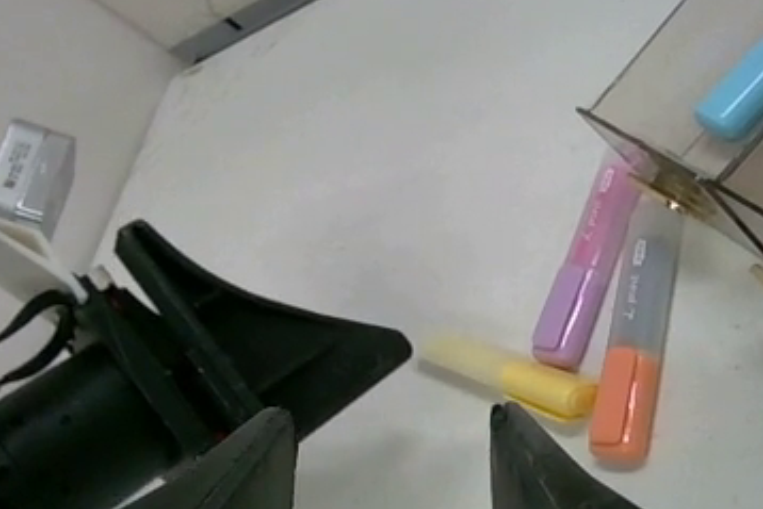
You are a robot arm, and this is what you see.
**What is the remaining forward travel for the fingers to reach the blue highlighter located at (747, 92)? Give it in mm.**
212

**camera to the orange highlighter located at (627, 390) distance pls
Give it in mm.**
331

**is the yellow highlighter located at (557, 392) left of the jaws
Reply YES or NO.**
NO

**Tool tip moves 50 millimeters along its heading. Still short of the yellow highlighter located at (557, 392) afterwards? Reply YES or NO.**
YES

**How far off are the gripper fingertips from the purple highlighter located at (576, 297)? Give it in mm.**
234

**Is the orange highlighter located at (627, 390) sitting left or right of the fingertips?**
right

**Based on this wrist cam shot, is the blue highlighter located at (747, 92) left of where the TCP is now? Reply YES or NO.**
NO

